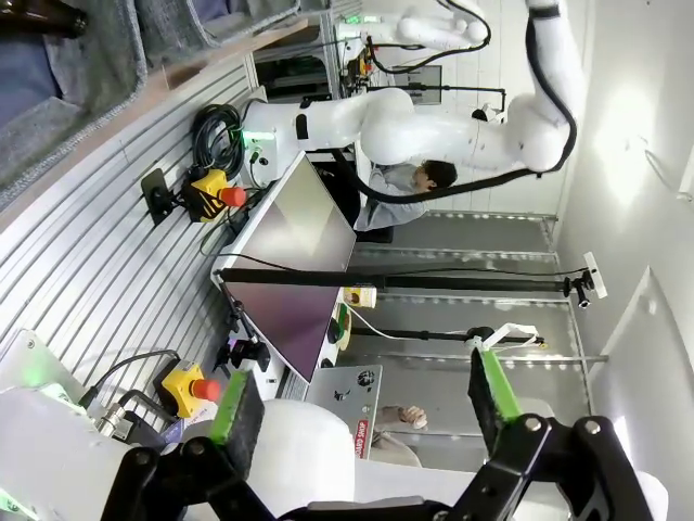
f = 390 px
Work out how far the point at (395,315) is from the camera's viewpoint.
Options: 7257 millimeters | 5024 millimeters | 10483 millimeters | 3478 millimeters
3478 millimeters
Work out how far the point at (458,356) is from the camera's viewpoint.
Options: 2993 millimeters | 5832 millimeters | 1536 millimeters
2993 millimeters
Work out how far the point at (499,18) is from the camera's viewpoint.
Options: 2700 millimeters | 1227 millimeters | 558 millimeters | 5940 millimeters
2700 millimeters
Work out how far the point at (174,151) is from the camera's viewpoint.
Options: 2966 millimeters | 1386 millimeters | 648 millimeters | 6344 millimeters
648 millimeters
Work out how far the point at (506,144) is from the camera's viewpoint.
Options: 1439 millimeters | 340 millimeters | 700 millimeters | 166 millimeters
700 millimeters
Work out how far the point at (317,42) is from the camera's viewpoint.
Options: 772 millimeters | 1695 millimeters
1695 millimeters
